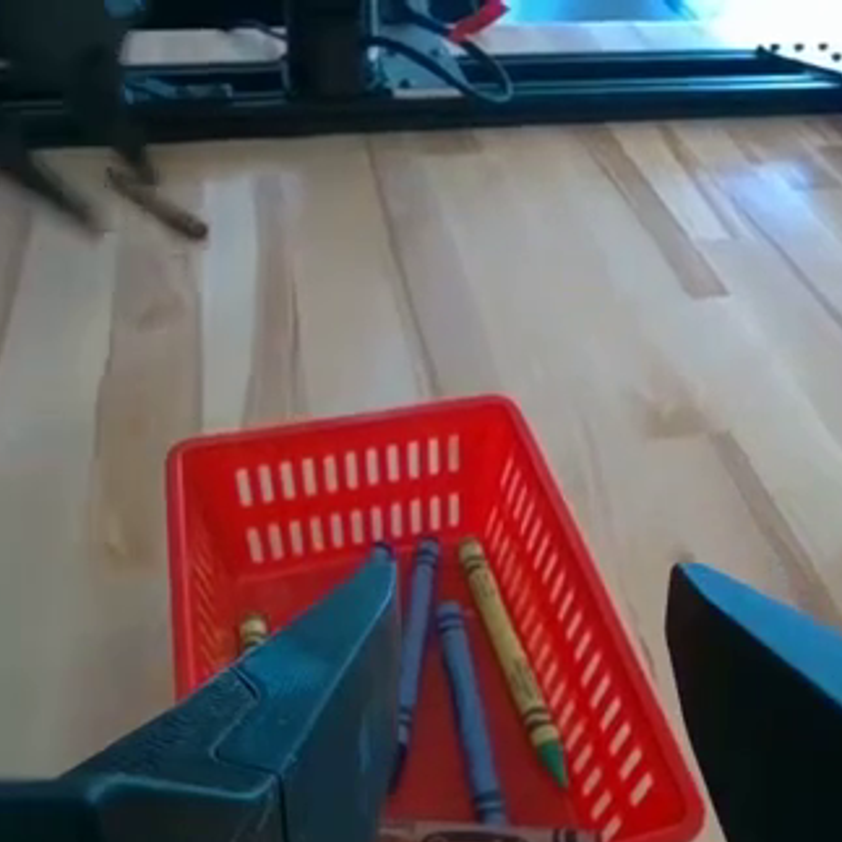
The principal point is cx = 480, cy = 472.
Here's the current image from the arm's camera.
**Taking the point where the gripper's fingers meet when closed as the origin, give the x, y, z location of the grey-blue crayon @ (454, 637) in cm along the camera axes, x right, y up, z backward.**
(-1.7, -3.6, -16.5)

